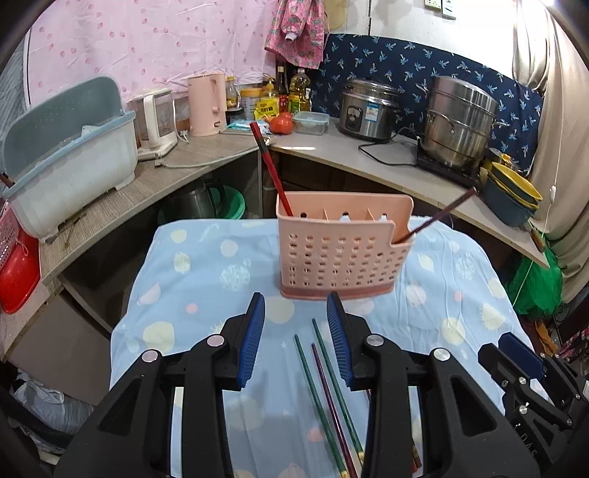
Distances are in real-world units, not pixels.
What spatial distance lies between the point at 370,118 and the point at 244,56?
2.311 feet

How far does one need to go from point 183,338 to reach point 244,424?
14.3 centimetres

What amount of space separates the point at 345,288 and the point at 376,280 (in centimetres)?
4.9

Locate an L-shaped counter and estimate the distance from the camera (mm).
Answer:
(368,162), 679 mm

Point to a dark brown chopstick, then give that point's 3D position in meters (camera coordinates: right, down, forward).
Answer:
(438, 217), at (0.185, -0.027, 0.249)

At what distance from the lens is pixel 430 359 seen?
61 millimetres

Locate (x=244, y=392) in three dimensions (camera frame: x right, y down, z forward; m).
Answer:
(-0.061, 0.186, 0.224)

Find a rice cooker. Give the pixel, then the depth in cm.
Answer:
(368, 110), 75.6 cm

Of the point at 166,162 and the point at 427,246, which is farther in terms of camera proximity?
the point at 166,162

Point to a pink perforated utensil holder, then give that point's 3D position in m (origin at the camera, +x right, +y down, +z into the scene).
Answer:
(342,250), at (0.058, 0.014, 0.272)

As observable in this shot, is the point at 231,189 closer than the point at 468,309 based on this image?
No

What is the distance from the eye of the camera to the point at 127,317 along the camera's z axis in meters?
0.269

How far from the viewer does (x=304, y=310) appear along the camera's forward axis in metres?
0.318

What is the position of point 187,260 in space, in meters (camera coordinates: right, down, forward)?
(-0.186, 0.038, 0.359)

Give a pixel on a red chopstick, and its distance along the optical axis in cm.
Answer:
(271,169), 26.2 cm

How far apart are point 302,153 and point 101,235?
61.4 centimetres

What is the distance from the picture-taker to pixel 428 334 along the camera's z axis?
0.280 m

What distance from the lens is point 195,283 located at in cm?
34.1

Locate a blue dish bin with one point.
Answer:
(70, 154)

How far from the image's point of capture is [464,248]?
1.271ft

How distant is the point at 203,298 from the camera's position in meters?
0.323

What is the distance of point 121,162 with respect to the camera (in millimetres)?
407

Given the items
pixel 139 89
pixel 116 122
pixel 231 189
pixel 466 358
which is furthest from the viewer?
pixel 231 189
